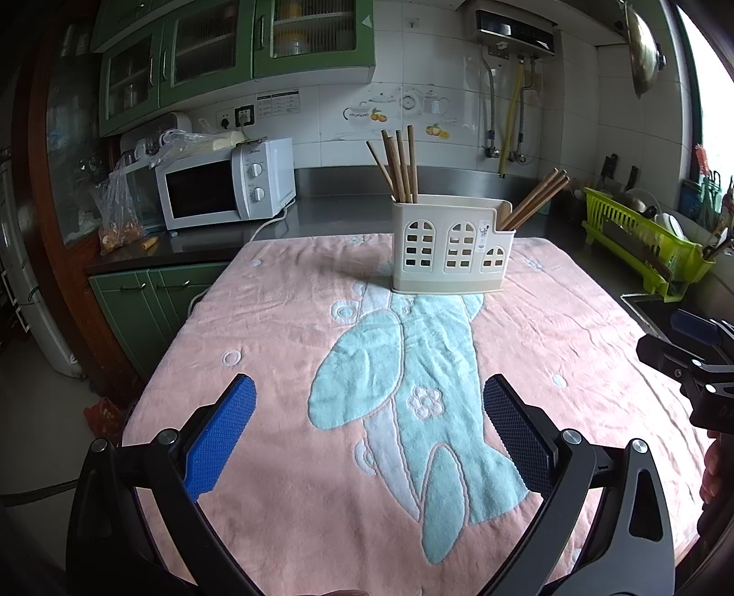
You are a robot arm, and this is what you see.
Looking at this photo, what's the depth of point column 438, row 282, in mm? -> Estimated at 433 mm.
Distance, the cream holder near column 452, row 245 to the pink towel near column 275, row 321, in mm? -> They're about 276 mm apart.
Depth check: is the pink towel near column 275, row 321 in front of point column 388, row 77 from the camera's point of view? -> Yes
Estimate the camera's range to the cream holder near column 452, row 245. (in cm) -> The cream holder near column 452, row 245 sits about 39.9 cm away.
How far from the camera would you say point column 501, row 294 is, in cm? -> Close to 43.8 cm.
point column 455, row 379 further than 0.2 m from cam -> Yes
